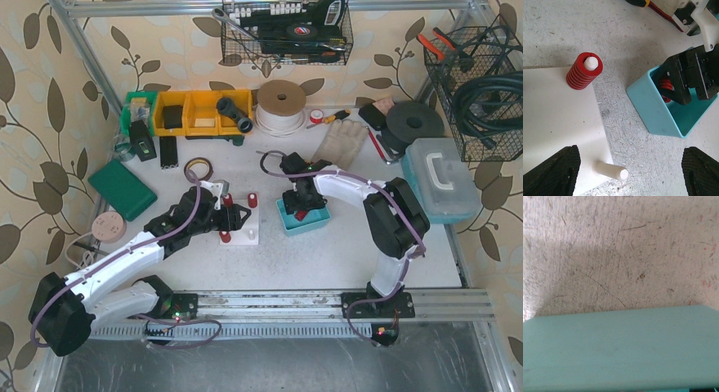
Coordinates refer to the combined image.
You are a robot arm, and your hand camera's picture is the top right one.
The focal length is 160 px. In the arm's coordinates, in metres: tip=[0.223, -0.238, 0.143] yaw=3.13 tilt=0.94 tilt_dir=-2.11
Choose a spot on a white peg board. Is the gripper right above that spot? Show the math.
White peg board: at (551, 118)
Spot straight below the gripper: (573, 155)
Error right in the image ≈ -0.034 m
Error up in the image ≈ 0.042 m
Image right, in the arm's axes = (cos(yaw), sin(yaw)) = (cos(3.13), sin(3.13)) = (-1.000, 0.012)
Image up, in the arm's axes = (-sin(yaw), cos(yaw)) = (-0.012, -1.000)
Move = error right × image right + error up × image up = -0.034 × (-1.000, 0.012) + 0.042 × (-0.012, -1.000) = (0.033, -0.042) m
Goal = tip + move = (0.223, -0.238) + (0.033, -0.042) = (0.256, -0.280) m
Distance to move = √(0.033² + (-0.042)²) = 0.053 m
Lined up (within 0.02 m)? 0.053 ≥ 0.02, so no
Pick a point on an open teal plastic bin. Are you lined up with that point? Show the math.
Open teal plastic bin: at (655, 118)
Spot straight below the gripper: (573, 155)
Error right in the image ≈ 0.107 m
Error up in the image ≈ 0.053 m
Image right, in the arm's axes = (cos(yaw), sin(yaw)) = (cos(3.13), sin(3.13)) = (-1.000, 0.012)
Image up, in the arm's axes = (-sin(yaw), cos(yaw)) = (-0.012, -1.000)
Move = error right × image right + error up × image up = 0.107 × (-1.000, 0.012) + 0.053 × (-0.012, -1.000) = (-0.108, -0.052) m
Goal = tip + move = (0.223, -0.238) + (-0.108, -0.052) = (0.115, -0.290) m
Distance to move = √((-0.108)² + (-0.052)²) = 0.120 m
Lined up (within 0.02 m)? 0.120 ≥ 0.02, so no
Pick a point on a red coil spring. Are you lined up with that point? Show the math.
Red coil spring: at (664, 87)
Spot straight below the gripper: (573, 155)
Error right in the image ≈ 0.109 m
Error up in the image ≈ 0.097 m
Image right, in the arm's axes = (cos(yaw), sin(yaw)) = (cos(3.13), sin(3.13)) = (-1.000, 0.012)
Image up, in the arm's axes = (-sin(yaw), cos(yaw)) = (-0.012, -1.000)
Move = error right × image right + error up × image up = 0.109 × (-1.000, 0.012) + 0.097 × (-0.012, -1.000) = (-0.110, -0.096) m
Goal = tip + move = (0.223, -0.238) + (-0.110, -0.096) = (0.113, -0.334) m
Distance to move = √((-0.110)² + (-0.096)²) = 0.146 m
Lined up (within 0.02 m)? 0.146 ≥ 0.02, so no
